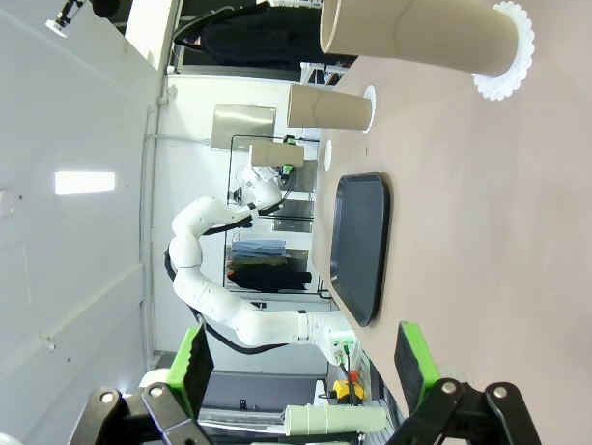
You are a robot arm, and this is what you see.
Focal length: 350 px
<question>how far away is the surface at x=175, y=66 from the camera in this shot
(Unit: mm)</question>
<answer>4124 millimetres</answer>
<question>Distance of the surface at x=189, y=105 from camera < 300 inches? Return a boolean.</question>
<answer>True</answer>
